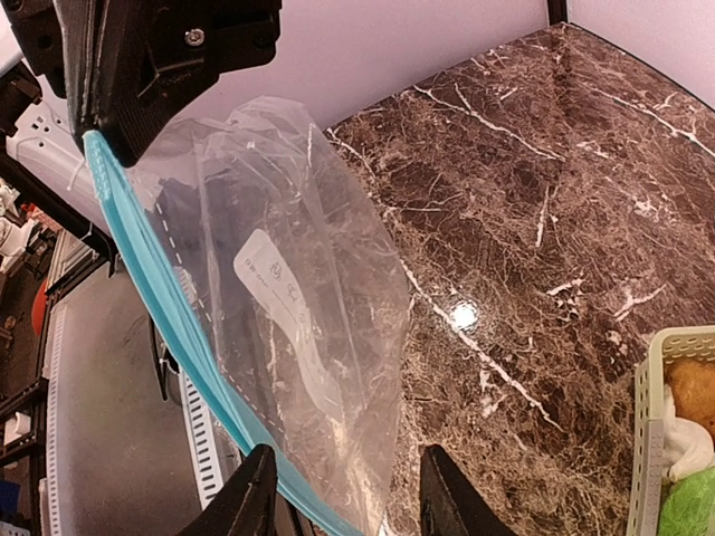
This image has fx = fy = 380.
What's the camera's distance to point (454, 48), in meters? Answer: It's 0.576 meters away.
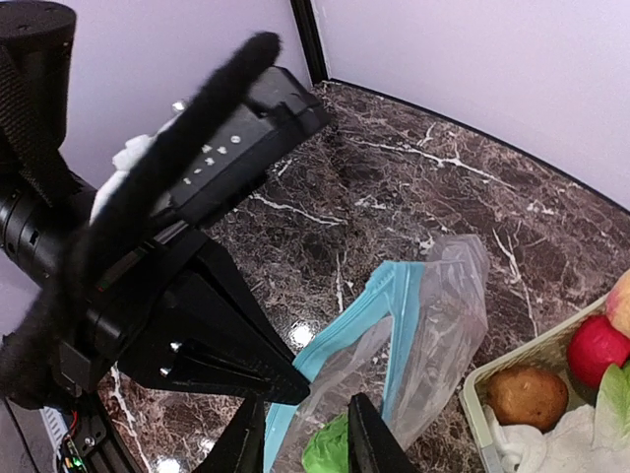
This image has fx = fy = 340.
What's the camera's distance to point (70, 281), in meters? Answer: It's 0.089 meters away.
